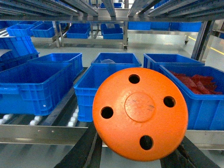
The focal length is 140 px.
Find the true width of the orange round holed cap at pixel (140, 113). 4.5 cm wide.
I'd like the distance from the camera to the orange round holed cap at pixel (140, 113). Depth: 6.5 cm.
